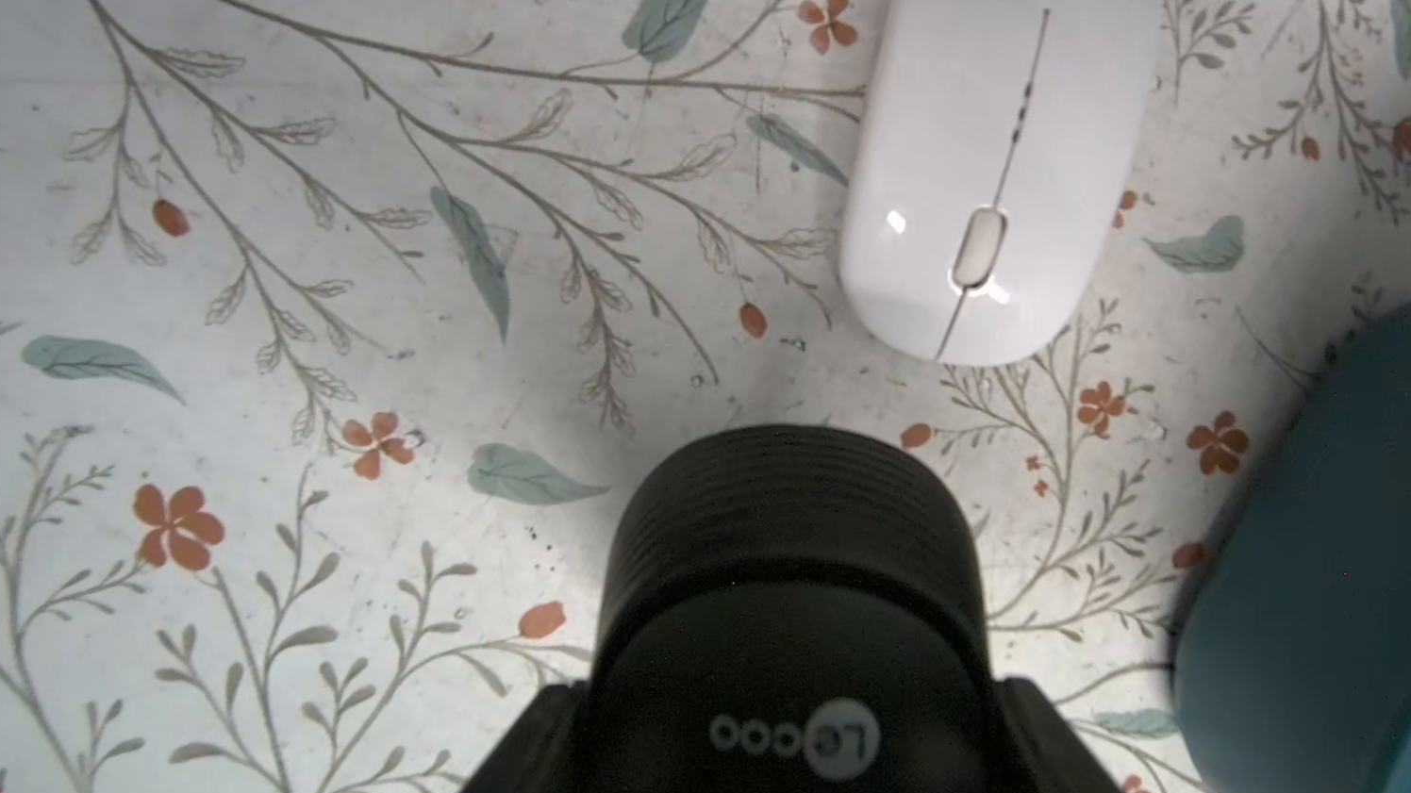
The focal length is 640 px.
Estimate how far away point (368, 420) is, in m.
0.146
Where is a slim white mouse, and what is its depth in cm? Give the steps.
Location: (1007, 89)
Edge pixels: (873, 73), (1136, 132)
Apparent span = √((1136 - 873)² + (132 - 73)²) = 270 px
Physical span ≈ 5.6 cm
Distance = focal length · physical span / apparent span = 640 · 5.6 / 270 = 13.3 cm
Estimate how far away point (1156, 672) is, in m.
0.173
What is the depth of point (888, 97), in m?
0.132
